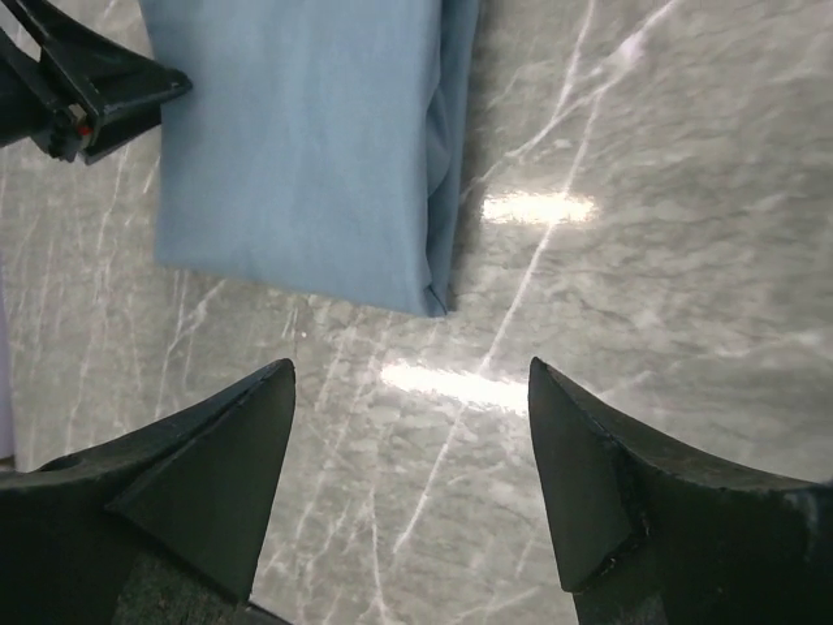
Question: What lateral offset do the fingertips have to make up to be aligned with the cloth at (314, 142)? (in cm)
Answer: left by 7.1

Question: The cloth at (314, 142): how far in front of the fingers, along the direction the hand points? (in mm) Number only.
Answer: 219

